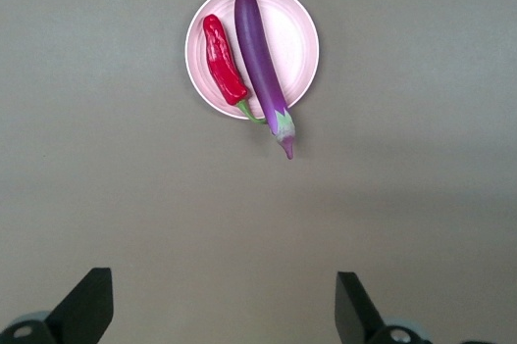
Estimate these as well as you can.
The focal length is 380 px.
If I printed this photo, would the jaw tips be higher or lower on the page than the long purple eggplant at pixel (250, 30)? Lower
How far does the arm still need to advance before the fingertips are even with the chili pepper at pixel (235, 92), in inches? 16.0 inches
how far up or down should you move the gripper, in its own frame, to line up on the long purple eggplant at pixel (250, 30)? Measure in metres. Up by 0.198 metres
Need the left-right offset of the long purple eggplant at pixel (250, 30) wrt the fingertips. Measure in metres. Right by 0.013 metres
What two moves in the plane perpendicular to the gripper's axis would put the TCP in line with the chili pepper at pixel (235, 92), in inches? Left by 0.3 inches, then up by 4.4 inches
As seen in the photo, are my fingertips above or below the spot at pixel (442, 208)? Below
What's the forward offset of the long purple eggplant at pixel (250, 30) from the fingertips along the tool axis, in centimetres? 39.5 centimetres
